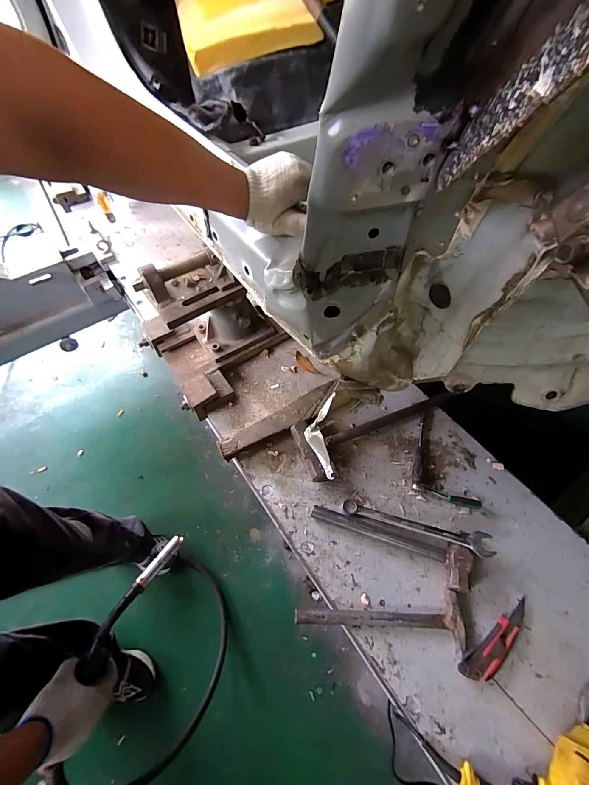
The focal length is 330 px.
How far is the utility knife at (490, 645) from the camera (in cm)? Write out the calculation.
Edge pixels: (525, 602), (459, 673)
Physical size across the view ≈ 17.1 cm
Size in pixels = sqrt((525 - 459)^2 + (673 - 602)^2) = 97 px
Distance from the camera = focal length * physical size / size in pixels = 330 * 17.1 / 97 = 58.2 cm
